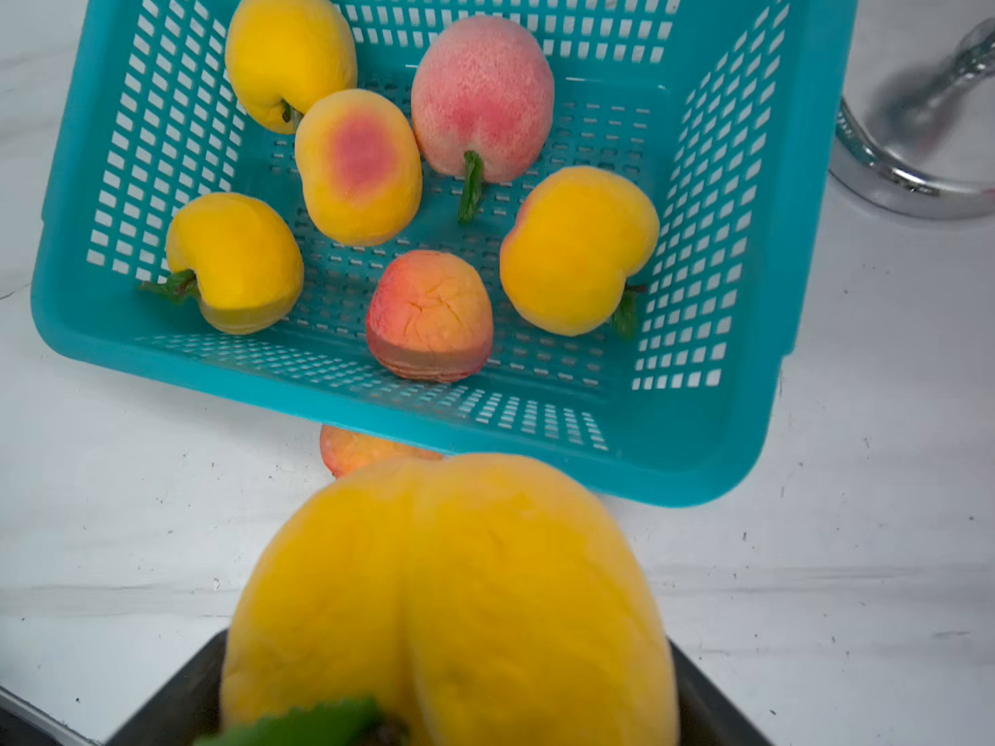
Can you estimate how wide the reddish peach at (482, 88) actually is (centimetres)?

7.8 cm

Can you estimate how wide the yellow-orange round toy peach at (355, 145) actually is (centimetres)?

6.7 cm

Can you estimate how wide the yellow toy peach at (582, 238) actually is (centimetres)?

6.3 cm

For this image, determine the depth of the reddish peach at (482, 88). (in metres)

0.237 m

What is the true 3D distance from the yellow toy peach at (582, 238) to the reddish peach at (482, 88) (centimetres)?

9.2 cm

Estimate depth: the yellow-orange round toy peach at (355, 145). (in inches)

9.7 in

